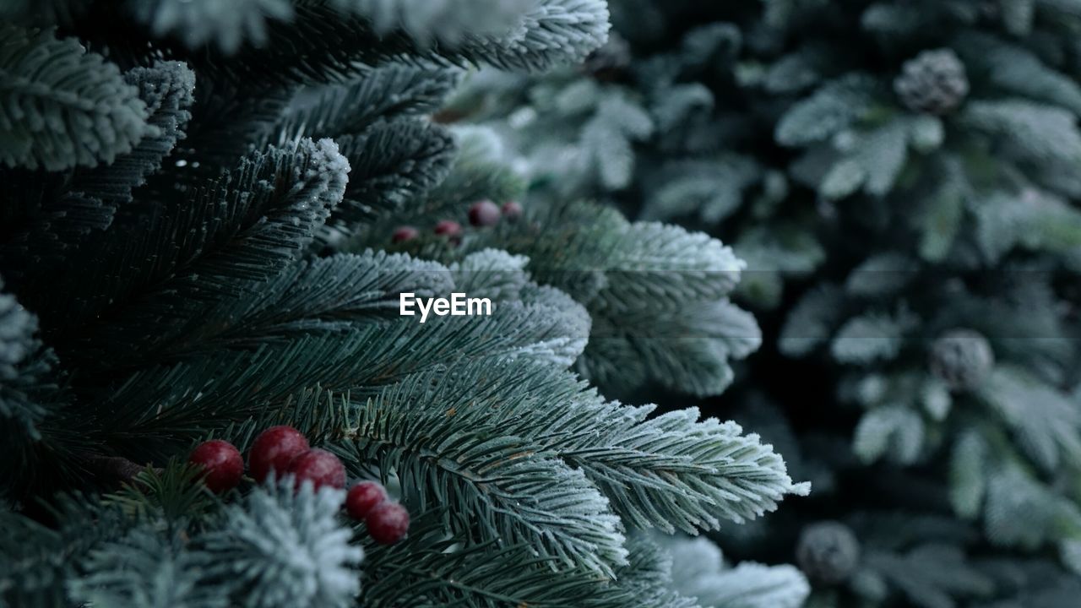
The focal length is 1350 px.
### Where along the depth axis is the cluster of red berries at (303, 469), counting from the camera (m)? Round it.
Roughly 0.42 m.

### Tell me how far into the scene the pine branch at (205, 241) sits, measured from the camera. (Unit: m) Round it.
Roughly 0.48 m.

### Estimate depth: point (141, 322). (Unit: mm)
Roughly 489 mm.

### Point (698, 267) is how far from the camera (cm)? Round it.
Roughly 61 cm.

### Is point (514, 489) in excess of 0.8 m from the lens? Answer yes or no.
No.

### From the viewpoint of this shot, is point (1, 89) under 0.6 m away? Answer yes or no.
Yes.

